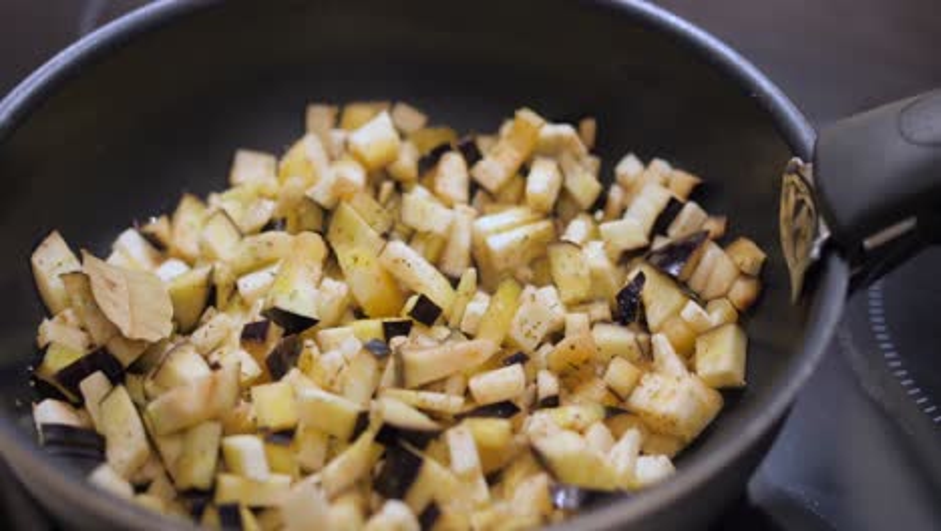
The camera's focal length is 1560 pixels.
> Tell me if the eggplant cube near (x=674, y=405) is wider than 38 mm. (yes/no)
no
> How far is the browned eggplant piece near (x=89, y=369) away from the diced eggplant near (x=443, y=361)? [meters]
0.101 m or so.
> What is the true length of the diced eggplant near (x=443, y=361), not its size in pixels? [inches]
I'd guess 1.1 in.
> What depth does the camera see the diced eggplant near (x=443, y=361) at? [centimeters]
43.4 cm or so.
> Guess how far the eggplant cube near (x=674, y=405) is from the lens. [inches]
Close to 16.9 in.
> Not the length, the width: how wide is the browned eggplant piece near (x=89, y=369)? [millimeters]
That'd be about 12 mm.
